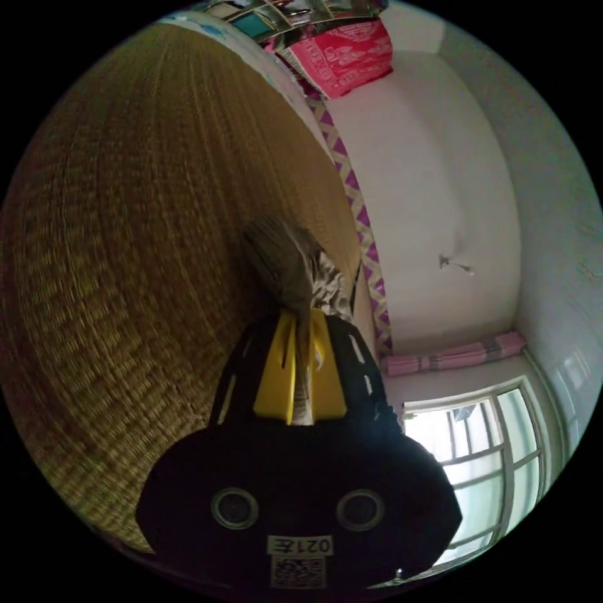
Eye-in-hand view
### Verify: pixel 435,217 has smaller depth from the camera than pixel 243,380.
No

### Check whether the distance from the camera to pixel 422,374 is below 1.1 metres.
No

### In this picture, how far from the camera is pixel 418,332 in m? Roughly is fine.
2.0 metres

### Depth to pixel 423,254, please. Give it in m. Roughly is fine.
1.6 metres

### dist pixel 423,254 to pixel 435,217 in m? Roughly is fine.
0.4 metres

### how far away is pixel 443,311 from the camera in this shot
Give it in m. Roughly is fine.
1.7 metres

### At what distance from the camera does pixel 426,249 appear in m? Roughly is fine.
1.5 metres

